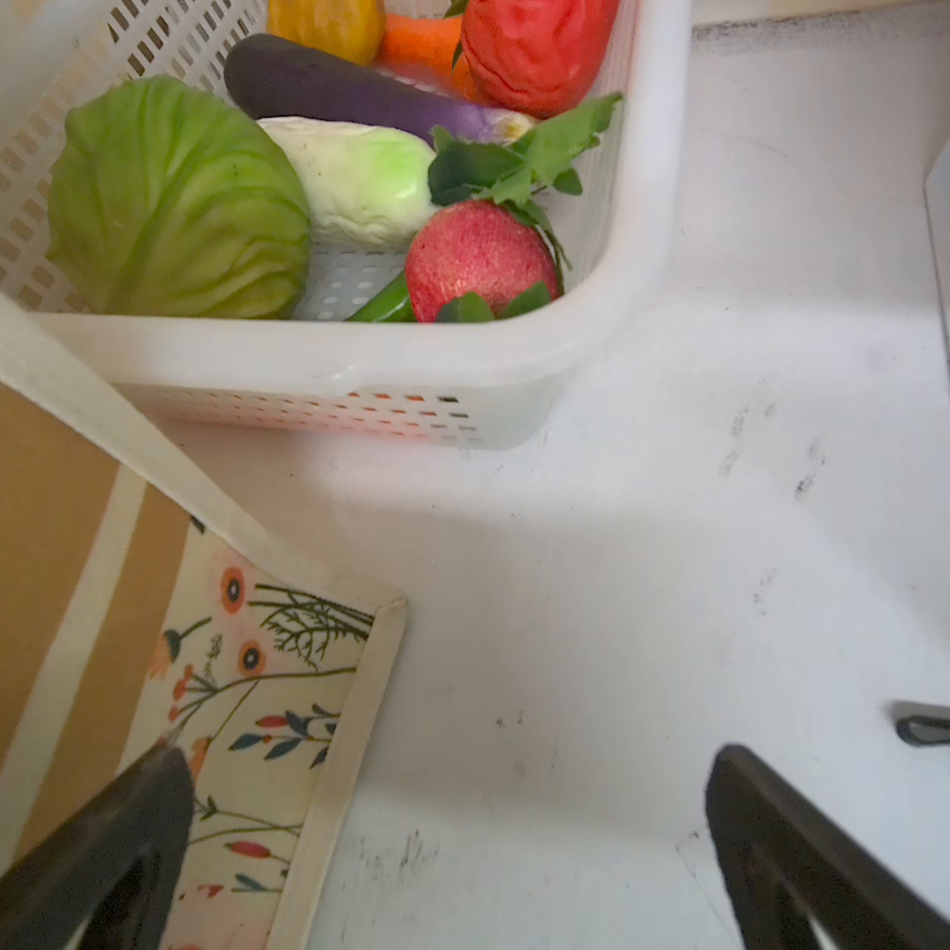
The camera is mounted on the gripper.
- Up or down, and how much, to bring the fingers in line with the white basket at (x=454, y=384) in the wrist camera picture (metres)?
= up 0.053
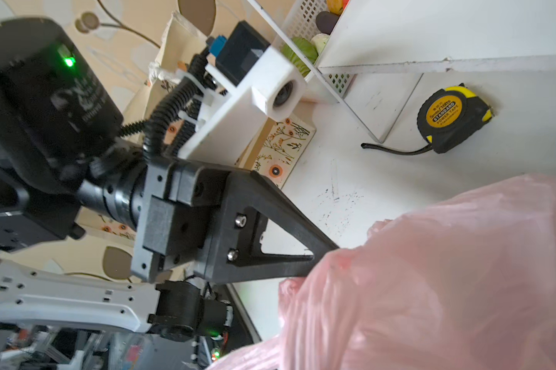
- Up or down, and how much, to bring the fingers in line with the tape measure at (x=454, y=113) in the wrist camera picture (metres)?
= up 0.045
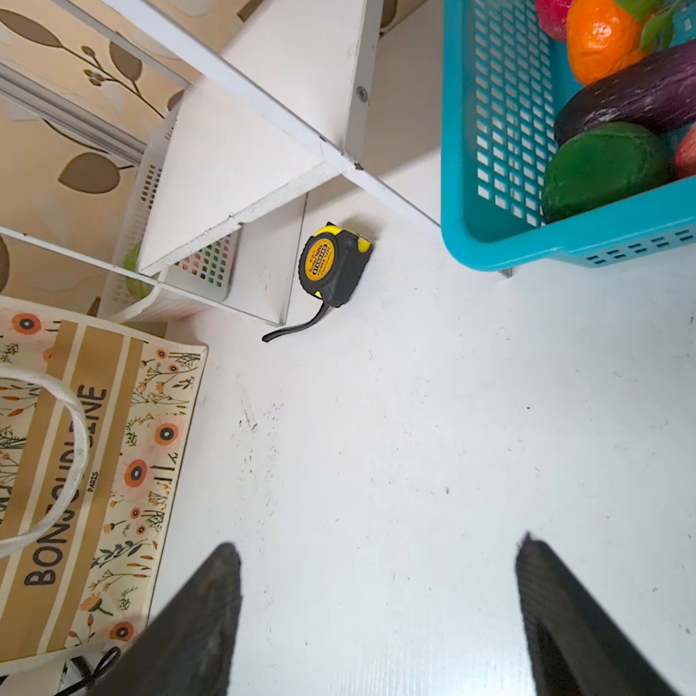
- Up or down, and how much, to bring the fingers in line with the orange fruit at (x=604, y=33) in the wrist camera picture (metres)?
= up 0.112
